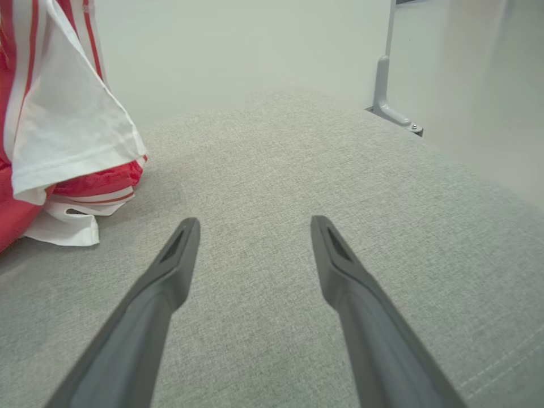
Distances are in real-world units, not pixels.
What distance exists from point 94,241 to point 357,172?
249mm

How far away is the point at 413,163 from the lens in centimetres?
28.8

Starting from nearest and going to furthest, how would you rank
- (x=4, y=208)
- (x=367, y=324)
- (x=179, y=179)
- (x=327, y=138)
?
(x=367, y=324), (x=4, y=208), (x=179, y=179), (x=327, y=138)

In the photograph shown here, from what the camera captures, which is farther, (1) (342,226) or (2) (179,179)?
(2) (179,179)

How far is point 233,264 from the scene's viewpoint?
20.9 cm

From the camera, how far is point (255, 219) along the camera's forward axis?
23.9cm

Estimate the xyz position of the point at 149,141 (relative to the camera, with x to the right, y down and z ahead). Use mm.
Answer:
(-170, -86, 373)

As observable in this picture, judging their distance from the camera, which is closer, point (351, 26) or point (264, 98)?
point (264, 98)

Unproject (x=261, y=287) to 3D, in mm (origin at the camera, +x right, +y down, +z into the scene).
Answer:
(-7, 59, 196)

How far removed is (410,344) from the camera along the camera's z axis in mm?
62

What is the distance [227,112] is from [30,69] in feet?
0.922

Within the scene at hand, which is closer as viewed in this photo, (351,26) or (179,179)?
(179,179)

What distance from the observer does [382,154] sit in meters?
0.300

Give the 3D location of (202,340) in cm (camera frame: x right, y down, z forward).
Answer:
(-4.4, 8.6, 17.3)

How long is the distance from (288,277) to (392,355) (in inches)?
5.61

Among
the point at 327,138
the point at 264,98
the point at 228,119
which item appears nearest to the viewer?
the point at 327,138

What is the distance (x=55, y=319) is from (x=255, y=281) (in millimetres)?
146

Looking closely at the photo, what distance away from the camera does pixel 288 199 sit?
0.255m

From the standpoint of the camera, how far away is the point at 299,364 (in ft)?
0.543

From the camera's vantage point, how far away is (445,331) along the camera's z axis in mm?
178

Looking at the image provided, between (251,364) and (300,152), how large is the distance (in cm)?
21.6

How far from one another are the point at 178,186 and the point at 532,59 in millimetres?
1974

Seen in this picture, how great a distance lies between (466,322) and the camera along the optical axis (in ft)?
0.593
